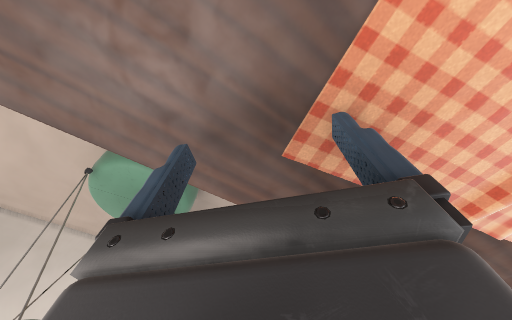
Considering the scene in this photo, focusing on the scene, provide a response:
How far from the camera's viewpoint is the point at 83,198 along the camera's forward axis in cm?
131.6

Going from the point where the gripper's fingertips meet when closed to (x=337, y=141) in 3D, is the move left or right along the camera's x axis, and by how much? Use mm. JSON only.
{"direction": "right", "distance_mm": 55}

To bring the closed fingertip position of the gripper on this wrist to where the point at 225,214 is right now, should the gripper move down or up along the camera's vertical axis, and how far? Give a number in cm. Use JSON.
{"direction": "down", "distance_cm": 3.4}

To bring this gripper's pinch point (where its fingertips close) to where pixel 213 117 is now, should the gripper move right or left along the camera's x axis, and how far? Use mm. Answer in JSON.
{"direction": "left", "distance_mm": 39}

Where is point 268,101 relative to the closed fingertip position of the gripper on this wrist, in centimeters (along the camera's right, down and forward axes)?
(0.9, -3.3, 1.0)

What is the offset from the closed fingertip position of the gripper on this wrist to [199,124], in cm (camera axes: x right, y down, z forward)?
(-5.3, -1.7, 2.3)

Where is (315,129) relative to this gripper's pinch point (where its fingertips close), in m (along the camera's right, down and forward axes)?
(0.051, -0.012, 0.023)

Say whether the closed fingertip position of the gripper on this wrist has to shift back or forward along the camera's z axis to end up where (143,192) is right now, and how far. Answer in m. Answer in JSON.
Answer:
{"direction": "back", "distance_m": 0.041}

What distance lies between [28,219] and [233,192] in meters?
2.062

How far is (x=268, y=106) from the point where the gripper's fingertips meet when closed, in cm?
3.3

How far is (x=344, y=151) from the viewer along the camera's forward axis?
12.5cm

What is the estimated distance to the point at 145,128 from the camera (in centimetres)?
17.8

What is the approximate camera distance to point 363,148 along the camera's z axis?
0.324 feet

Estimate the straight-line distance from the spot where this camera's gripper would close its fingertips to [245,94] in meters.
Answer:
0.040

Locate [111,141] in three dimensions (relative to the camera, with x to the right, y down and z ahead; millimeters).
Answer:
(-139, -18, 187)

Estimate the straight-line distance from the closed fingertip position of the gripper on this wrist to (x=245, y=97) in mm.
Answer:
38

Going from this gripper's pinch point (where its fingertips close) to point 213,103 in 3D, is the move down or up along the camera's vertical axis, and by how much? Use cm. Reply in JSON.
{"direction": "up", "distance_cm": 3.2}

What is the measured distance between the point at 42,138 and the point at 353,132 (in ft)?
5.017

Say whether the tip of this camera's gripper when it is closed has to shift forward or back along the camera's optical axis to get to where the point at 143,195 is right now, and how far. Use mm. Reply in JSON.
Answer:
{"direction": "back", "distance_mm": 44}

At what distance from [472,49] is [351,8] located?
0.093 metres
